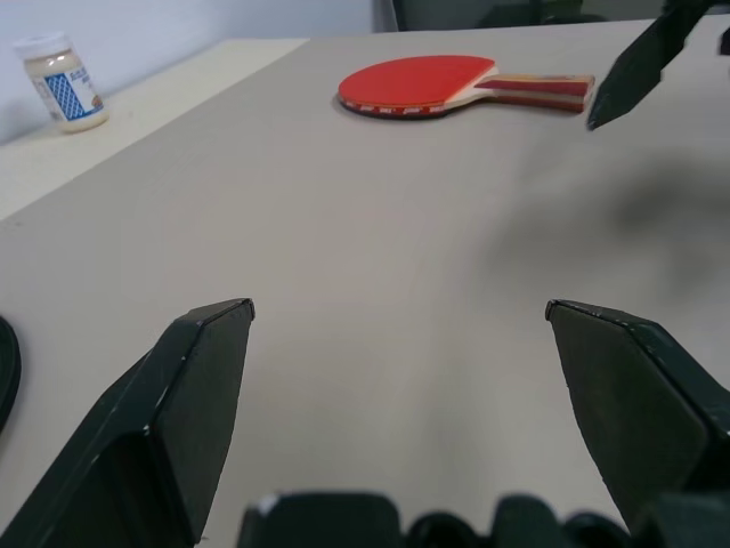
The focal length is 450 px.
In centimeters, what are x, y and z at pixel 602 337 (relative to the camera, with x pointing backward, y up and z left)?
(-8.2, -1.1, -4.3)

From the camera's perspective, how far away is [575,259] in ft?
0.766

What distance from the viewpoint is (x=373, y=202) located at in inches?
12.07

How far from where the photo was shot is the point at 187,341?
71 mm

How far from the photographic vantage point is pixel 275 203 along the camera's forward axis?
1.062 feet

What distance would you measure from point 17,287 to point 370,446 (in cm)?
26.8

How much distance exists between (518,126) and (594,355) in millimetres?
325

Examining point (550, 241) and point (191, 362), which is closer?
point (191, 362)

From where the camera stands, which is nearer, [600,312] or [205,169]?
[600,312]

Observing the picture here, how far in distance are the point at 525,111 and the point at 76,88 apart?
1.541ft

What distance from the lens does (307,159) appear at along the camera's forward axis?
37.4 centimetres

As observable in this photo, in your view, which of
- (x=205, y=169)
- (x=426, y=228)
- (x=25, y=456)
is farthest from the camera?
(x=205, y=169)

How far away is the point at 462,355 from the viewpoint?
0.201 metres

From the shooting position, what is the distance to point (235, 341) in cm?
9.1

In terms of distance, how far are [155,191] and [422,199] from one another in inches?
8.85

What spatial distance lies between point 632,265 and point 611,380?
17.5 cm

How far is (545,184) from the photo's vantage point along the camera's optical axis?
0.956ft

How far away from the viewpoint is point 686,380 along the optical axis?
0.064 meters

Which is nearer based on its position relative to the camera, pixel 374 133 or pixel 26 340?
pixel 26 340

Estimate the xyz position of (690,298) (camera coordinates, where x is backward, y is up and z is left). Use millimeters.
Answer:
(-205, -10, -150)

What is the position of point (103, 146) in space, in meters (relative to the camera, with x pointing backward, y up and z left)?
(-0.475, 0.139, 0.279)

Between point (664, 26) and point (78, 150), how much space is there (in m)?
0.526

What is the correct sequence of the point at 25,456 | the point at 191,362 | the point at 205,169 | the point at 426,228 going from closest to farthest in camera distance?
1. the point at 191,362
2. the point at 25,456
3. the point at 426,228
4. the point at 205,169
